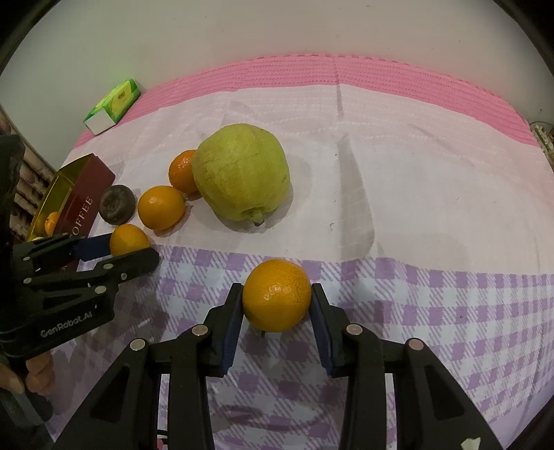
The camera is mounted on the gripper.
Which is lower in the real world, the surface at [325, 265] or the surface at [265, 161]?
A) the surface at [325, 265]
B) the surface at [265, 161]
A) the surface at [325, 265]
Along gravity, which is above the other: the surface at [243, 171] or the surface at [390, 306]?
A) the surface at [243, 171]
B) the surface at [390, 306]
A) the surface at [243, 171]
